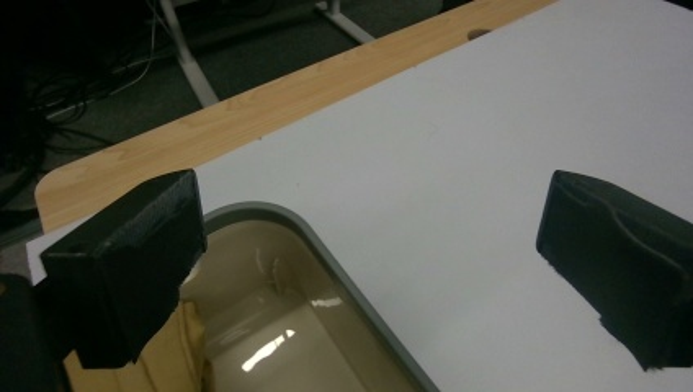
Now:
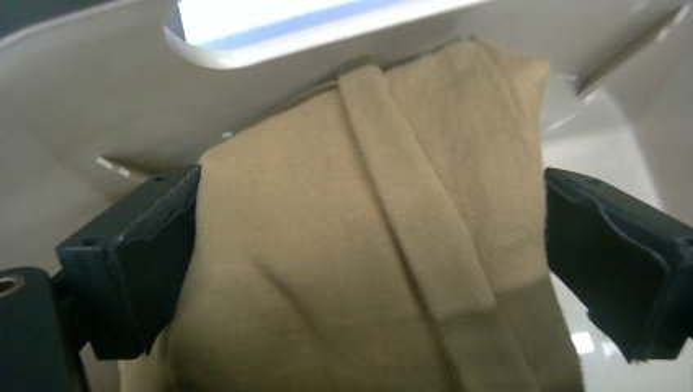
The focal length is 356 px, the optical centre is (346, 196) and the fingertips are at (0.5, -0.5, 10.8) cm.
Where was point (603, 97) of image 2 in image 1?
[292, 291]
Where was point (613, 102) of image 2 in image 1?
[296, 292]
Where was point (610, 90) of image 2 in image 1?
[292, 287]
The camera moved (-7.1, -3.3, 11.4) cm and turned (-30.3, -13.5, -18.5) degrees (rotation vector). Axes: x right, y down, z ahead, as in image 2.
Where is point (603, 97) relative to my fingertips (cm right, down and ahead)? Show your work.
Match in image 1: (292, 291)
Lens distortion: small
With the camera's turn undone = (292, 291) rotated by (30.3, 13.5, 18.5) degrees = (381, 92)
Parallax in x = 381 − 603 = -222 px
Pixels from centre = 381 − 346 = 35 px
Depth = (focal length × move right − pixels from centre × move ahead) ÷ parallax = (356 × (-7.1) − 35 × 11.4) ÷ (-222) = (-2527.6 − 399) ÷ (-222) = -2926.6 ÷ (-222) = 13.2 cm
Right of the camera ≈ 9.7 cm
Down from the camera ≈ -3.7 cm
From the fingertips = (right, down, depth) − fingertips = (9.7, -3.7, 13.2) − (0.5, -0.5, 10.8) = (9.2, -3.2, 2.4) cm
Between the fingers? no
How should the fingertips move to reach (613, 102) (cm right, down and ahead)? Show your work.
Match in image 1: (296, 292)
Lens distortion: small
With the camera's turn undone = (296, 292) rotated by (30.3, 13.5, 18.5) degrees = (384, 95)
Parallax in x = 384 − 613 = -229 px
Pixels from centre = 384 − 346 = 38 px
Depth = (focal length × move right − pixels from centre × move ahead) ÷ parallax = (356 × (-7.1) − 38 × 11.4) ÷ (-229) = (-2527.6 − 433.2) ÷ (-229) = -2960.8 ÷ (-229) = 12.9 cm
Right of the camera ≈ 9.8 cm
Down from the camera ≈ -3.5 cm
From the fingertips = (right, down, depth) − fingertips = (9.8, -3.5, 12.9) − (0.5, -0.5, 10.8) = (9.3, -3.0, 2.1) cm
Between the fingers? no
